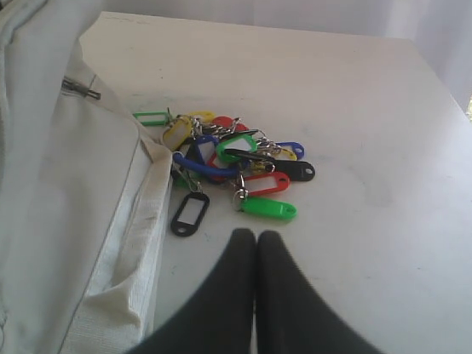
Prompt: How far forward until the jaws are level with the duffel bag near column 54, row 177, in meters?
Response: 0.148 m

Prompt: How much more forward travel do the fingers need to be level with the key tags near column 237, row 168, in meters?
Response: 0.243 m

Prompt: Side offset from my fingertips to the key tags near column 237, row 168, in meters?
Response: Left 0.015 m

Prompt: How far must I translate sideways so my jaws align with the duffel bag near column 54, row 177, in meters?
Response: Left 0.128 m

